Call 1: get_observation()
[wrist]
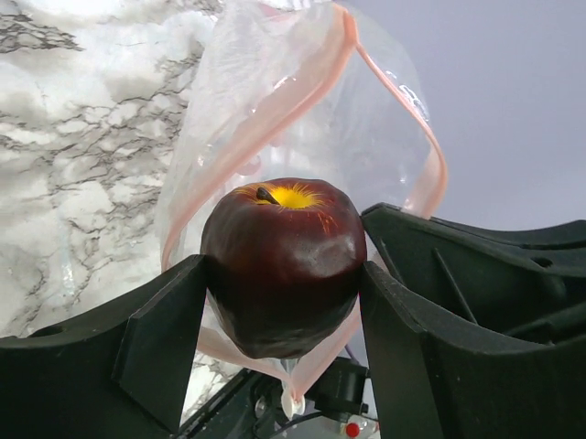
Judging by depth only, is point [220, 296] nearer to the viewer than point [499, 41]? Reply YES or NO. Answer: YES
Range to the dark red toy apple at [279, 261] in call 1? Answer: around 0.122 m
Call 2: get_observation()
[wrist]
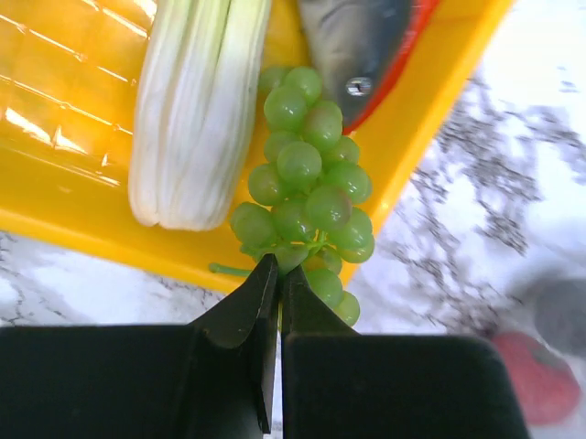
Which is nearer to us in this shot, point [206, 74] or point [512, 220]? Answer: point [206, 74]
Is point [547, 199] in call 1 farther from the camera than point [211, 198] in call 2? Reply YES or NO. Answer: YES
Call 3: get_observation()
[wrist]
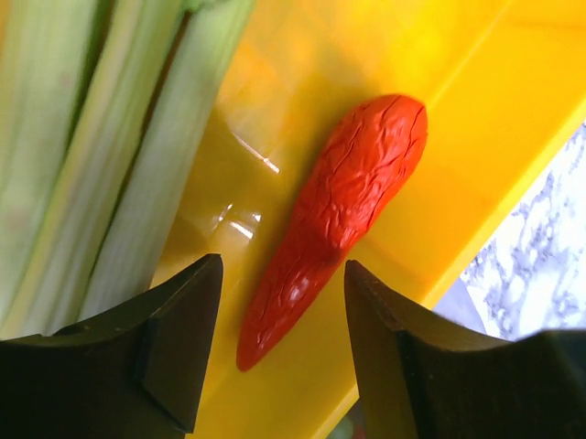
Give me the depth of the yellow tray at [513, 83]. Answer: around 0.154 m
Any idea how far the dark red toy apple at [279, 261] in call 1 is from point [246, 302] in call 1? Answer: around 0.021 m
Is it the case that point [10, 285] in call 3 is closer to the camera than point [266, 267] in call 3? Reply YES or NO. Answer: YES
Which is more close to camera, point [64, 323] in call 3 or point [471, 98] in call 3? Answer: point [64, 323] in call 3
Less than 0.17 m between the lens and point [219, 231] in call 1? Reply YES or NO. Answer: YES
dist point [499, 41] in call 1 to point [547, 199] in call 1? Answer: around 0.299 m
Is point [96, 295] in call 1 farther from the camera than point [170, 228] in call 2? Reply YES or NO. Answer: YES
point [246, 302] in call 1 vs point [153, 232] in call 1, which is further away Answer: point [153, 232] in call 1
